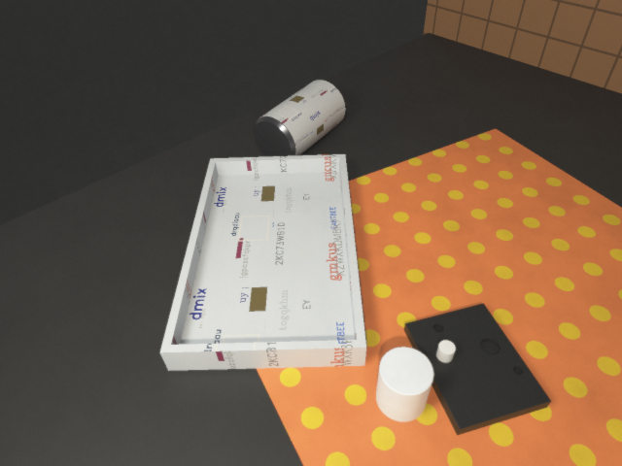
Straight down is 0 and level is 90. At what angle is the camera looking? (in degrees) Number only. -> 46
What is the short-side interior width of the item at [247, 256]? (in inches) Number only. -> 6
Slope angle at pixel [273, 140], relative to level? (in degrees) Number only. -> 90
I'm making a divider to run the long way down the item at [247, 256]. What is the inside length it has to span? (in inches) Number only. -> 10
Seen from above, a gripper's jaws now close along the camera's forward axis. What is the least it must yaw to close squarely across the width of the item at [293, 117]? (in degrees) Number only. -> 55
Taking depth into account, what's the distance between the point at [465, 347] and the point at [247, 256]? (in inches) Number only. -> 9
